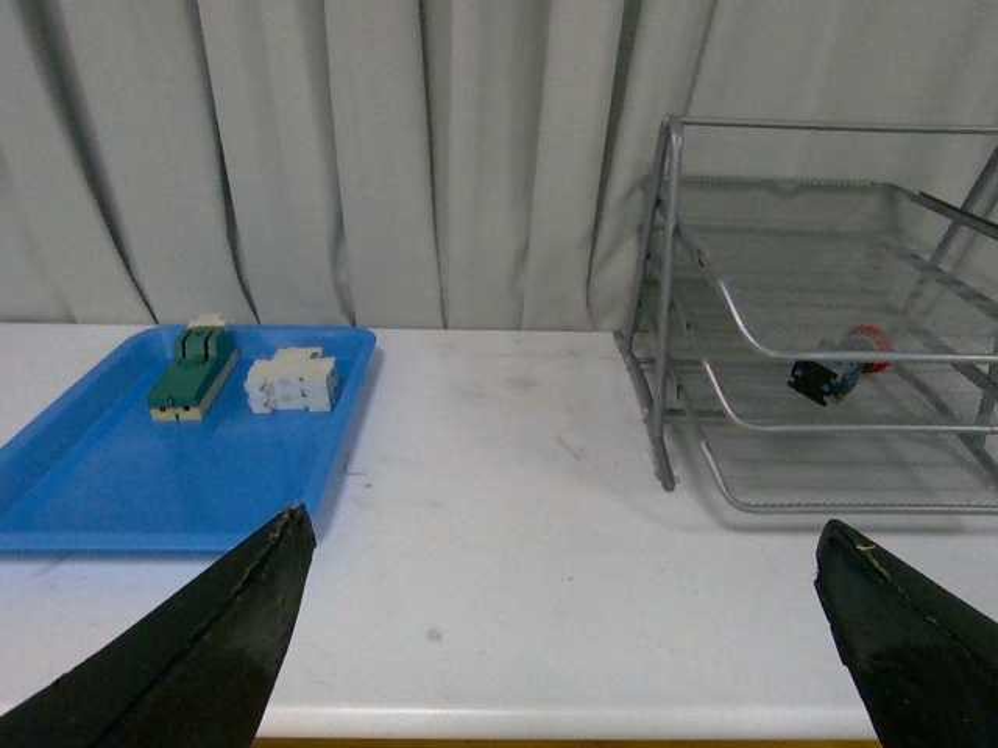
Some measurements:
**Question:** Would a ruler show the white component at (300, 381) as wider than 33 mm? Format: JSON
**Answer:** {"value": true}

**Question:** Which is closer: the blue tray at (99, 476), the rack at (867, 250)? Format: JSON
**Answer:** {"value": "blue tray"}

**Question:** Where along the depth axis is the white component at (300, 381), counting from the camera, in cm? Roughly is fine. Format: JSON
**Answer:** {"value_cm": 57}

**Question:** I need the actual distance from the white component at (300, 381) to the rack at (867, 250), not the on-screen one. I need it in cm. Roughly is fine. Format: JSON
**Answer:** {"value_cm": 60}

